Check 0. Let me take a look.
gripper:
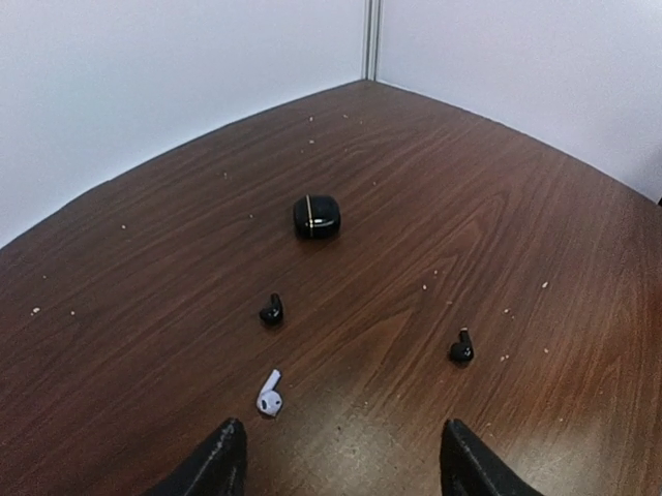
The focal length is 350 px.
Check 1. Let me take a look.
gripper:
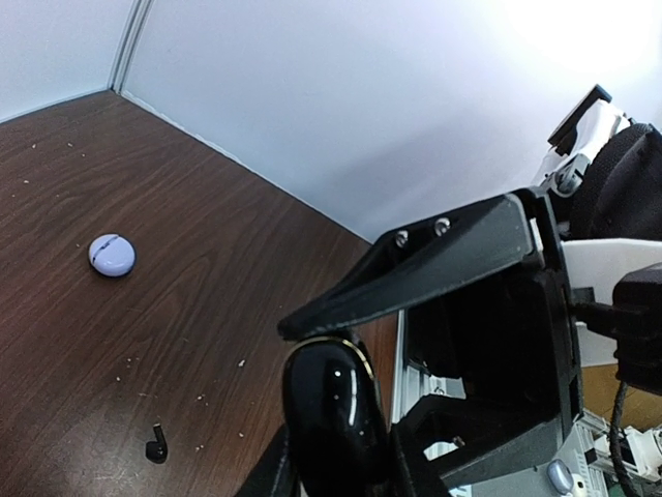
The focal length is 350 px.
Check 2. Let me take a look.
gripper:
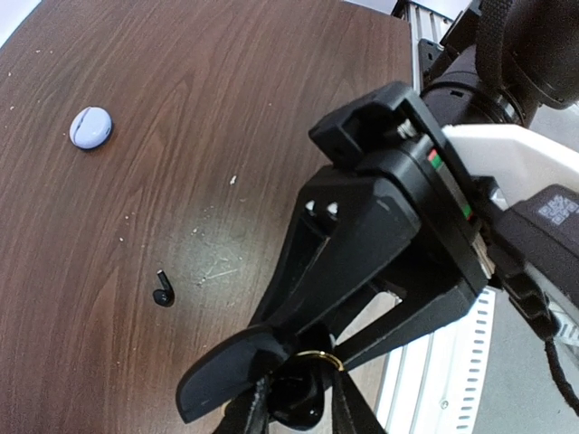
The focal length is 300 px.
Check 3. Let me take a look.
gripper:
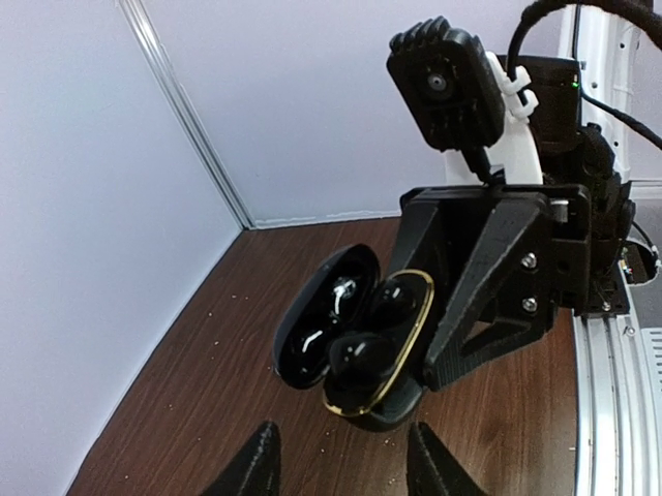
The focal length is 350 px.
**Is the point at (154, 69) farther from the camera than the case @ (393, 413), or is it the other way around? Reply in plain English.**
Of the point at (154, 69) and the case @ (393, 413), the more remote from the camera is the point at (154, 69).

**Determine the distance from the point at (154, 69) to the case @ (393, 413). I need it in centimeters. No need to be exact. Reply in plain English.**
The real-world distance between the point at (154, 69) and the case @ (393, 413) is approximately 85cm.

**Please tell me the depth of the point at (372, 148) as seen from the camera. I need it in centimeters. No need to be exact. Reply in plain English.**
From the viewpoint of this photo, the point at (372, 148) is 65cm away.

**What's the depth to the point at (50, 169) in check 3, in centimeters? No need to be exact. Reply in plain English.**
The point at (50, 169) in check 3 sits 46cm from the camera.

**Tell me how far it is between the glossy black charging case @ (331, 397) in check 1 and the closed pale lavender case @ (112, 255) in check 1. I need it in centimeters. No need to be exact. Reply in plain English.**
A straight line from the glossy black charging case @ (331, 397) in check 1 to the closed pale lavender case @ (112, 255) in check 1 would be 33cm long.

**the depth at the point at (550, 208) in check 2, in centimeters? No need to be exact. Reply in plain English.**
The image puts the point at (550, 208) in check 2 at a depth of 5cm.

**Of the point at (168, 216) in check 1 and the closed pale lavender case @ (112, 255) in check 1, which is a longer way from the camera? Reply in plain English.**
Between the point at (168, 216) in check 1 and the closed pale lavender case @ (112, 255) in check 1, the more distant from the lens is the point at (168, 216) in check 1.

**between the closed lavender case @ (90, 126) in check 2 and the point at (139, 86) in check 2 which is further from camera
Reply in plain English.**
Between the closed lavender case @ (90, 126) in check 2 and the point at (139, 86) in check 2, the object deeper in the scene is the point at (139, 86) in check 2.

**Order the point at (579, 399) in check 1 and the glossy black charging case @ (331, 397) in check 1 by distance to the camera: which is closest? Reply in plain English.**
Out of the point at (579, 399) in check 1 and the glossy black charging case @ (331, 397) in check 1, closest to the camera is the glossy black charging case @ (331, 397) in check 1.

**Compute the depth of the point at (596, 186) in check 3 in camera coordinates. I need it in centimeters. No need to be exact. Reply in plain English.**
From the lens, the point at (596, 186) in check 3 is about 22cm away.

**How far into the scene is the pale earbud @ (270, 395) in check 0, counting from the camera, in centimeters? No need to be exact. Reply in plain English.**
The camera's distance to the pale earbud @ (270, 395) in check 0 comes out to 21cm.

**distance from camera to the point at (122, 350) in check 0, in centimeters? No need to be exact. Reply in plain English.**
Seen from the camera, the point at (122, 350) in check 0 lies at a depth of 24cm.

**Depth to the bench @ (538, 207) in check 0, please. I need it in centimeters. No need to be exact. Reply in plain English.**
The distance between the lens and the bench @ (538, 207) in check 0 is 39cm.

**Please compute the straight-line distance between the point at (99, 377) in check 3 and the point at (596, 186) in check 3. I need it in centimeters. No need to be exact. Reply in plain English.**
The estimated distance from the point at (596, 186) in check 3 to the point at (99, 377) in check 3 is 77cm.

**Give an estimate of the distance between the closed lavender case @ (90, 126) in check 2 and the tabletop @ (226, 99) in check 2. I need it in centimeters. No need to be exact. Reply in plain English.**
The estimated distance from the tabletop @ (226, 99) in check 2 to the closed lavender case @ (90, 126) in check 2 is 16cm.

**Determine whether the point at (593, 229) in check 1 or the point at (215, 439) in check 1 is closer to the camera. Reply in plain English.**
Of the point at (593, 229) in check 1 and the point at (215, 439) in check 1, the lower depth value goes to the point at (593, 229) in check 1.

